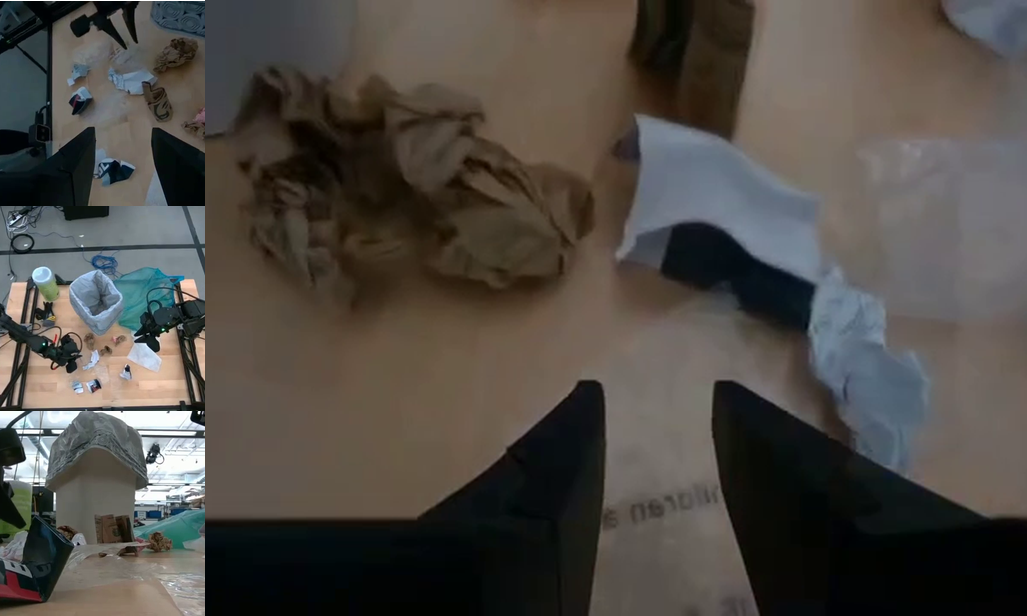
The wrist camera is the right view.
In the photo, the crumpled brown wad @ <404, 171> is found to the left of the gripper.
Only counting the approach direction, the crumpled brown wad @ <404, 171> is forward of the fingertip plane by 1.8 inches.
